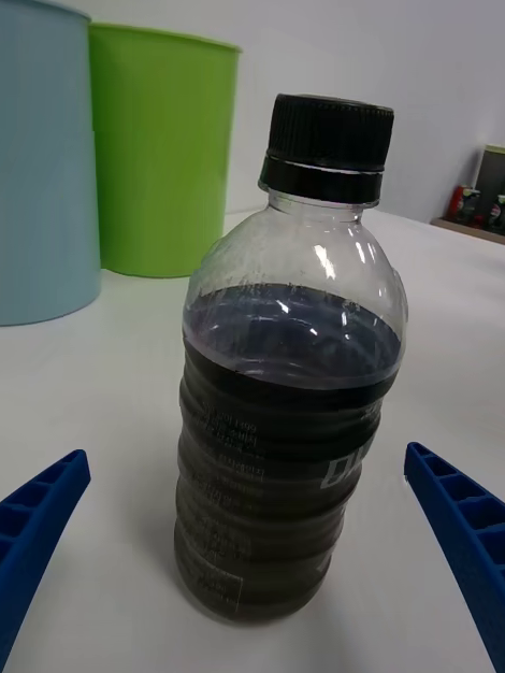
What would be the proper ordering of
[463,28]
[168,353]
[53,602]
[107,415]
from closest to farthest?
1. [53,602]
2. [107,415]
3. [168,353]
4. [463,28]

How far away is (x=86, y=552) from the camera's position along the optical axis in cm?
18.5

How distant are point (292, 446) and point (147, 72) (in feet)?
1.214

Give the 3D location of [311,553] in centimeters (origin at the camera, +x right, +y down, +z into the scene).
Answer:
(2.1, 7.7, 14.8)

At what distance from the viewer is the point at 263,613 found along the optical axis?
15.8 centimetres

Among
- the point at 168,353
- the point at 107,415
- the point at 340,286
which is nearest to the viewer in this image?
the point at 340,286

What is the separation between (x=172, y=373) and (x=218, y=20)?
50.2 cm

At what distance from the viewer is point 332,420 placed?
114 millimetres

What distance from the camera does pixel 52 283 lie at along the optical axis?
0.347 meters

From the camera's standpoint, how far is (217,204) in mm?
466

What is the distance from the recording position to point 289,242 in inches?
4.23

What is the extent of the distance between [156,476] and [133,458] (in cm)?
1.9

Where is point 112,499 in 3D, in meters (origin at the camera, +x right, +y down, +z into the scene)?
(-0.071, 0.082, 0.211)

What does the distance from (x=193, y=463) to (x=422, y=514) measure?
146 millimetres

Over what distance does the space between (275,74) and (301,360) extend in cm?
69.6

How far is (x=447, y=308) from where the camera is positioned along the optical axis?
47.1 centimetres

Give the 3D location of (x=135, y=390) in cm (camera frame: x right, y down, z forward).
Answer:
(-8.0, 3.7, 29.1)

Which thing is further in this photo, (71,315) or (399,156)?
(399,156)

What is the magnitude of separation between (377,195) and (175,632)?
0.557ft

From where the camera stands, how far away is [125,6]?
1.513ft

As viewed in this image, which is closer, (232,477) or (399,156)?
(232,477)

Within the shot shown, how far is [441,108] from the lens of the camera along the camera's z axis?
43.98 inches

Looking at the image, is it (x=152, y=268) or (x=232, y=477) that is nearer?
(x=232, y=477)
